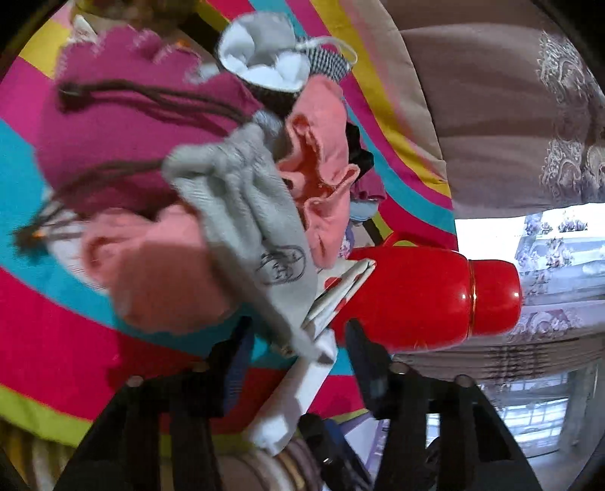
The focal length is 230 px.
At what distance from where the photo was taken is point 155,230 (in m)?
0.082

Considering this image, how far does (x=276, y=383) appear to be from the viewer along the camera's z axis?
7.84 inches

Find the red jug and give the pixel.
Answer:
(427, 298)

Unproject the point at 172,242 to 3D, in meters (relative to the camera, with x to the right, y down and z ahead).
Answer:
(-0.052, -0.007, 0.084)

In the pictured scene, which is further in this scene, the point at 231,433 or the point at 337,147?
the point at 231,433

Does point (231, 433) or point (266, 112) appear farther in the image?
point (231, 433)

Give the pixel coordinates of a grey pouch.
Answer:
(250,227)

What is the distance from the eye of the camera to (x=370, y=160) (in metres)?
0.208

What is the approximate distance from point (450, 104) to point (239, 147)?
533 mm

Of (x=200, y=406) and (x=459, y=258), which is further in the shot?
(x=459, y=258)

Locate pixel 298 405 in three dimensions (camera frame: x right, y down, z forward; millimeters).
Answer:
(-2, 126, 173)

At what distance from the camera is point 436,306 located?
19.1cm

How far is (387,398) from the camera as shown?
69 mm

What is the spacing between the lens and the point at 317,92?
0.360 feet

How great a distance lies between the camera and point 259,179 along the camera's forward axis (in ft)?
0.292

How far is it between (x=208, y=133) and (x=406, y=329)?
230 millimetres

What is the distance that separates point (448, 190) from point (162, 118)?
0.653m

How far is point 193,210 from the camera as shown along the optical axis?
0.087 metres

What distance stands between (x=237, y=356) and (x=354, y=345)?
54 mm

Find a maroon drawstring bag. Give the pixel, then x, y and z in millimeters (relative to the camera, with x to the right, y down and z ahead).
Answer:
(125, 144), at (-74, -49, 69)
